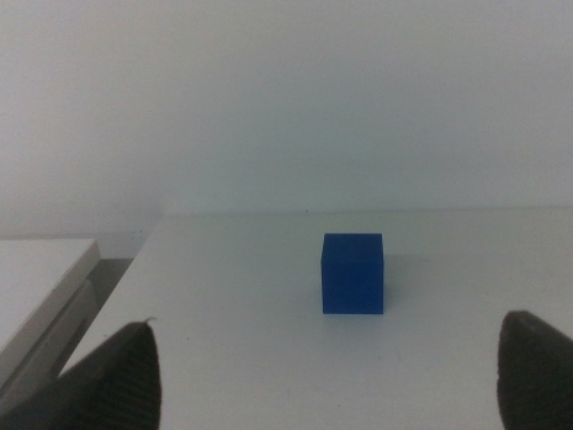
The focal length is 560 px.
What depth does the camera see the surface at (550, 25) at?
531 millimeters
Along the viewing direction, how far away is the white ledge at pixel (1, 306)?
494 millimeters
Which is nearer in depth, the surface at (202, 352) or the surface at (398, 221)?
The surface at (202, 352)
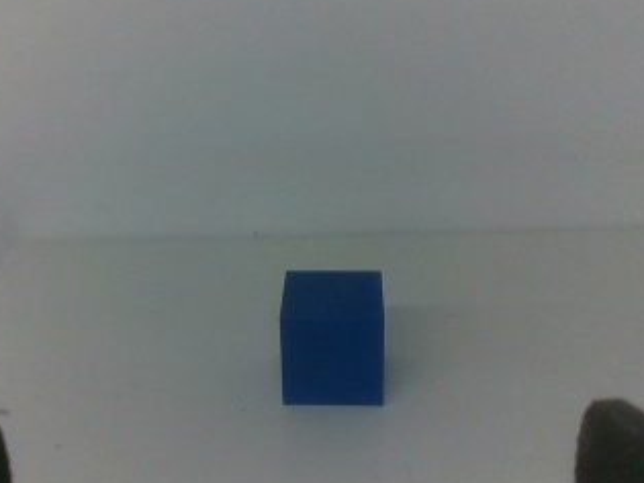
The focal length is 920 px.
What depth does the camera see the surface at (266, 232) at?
634 millimeters
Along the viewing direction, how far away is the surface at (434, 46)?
582 millimeters
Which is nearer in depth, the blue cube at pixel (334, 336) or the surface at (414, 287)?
The blue cube at pixel (334, 336)
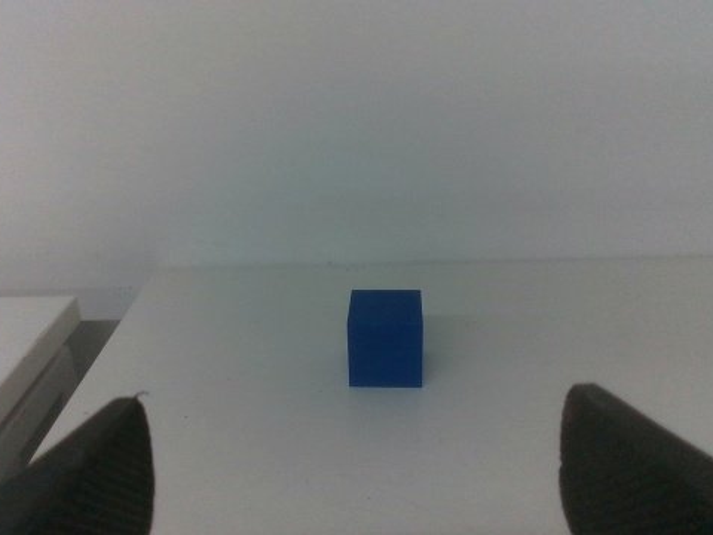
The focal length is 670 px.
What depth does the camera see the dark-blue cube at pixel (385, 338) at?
437 millimeters
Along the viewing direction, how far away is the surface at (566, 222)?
617 millimeters
